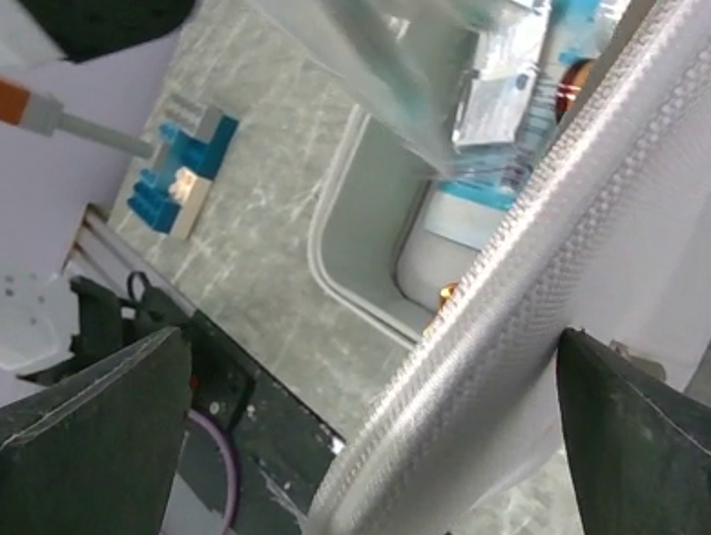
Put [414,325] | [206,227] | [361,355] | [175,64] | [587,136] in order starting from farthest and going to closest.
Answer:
1. [175,64]
2. [206,227]
3. [361,355]
4. [414,325]
5. [587,136]

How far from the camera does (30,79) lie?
76.9 cm

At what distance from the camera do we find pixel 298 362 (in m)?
0.57

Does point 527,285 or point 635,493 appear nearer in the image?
point 635,493

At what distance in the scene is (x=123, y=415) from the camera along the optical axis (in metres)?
0.11

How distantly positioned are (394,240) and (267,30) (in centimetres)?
30.6

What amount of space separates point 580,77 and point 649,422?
0.33 m

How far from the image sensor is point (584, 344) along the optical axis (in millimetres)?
129

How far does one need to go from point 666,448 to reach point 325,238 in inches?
14.95

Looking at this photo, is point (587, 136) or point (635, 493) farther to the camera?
point (587, 136)

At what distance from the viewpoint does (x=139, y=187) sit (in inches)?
28.28

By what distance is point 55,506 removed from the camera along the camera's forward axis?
9.3cm

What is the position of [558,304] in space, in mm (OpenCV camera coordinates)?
(37, 7, 130)

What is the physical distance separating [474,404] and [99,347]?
1.652 feet

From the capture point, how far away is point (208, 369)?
638mm

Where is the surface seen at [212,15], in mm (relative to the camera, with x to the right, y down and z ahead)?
(-152, -269, 768)

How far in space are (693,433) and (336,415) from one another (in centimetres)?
45.7

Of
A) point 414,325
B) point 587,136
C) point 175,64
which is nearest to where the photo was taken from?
point 587,136

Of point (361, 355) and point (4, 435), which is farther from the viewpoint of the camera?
point (361, 355)

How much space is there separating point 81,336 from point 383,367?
0.24 metres

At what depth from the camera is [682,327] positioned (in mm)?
322

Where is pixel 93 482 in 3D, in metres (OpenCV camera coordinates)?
(-0.037, 0.030, 0.104)

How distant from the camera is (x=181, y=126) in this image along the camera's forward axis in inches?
27.11
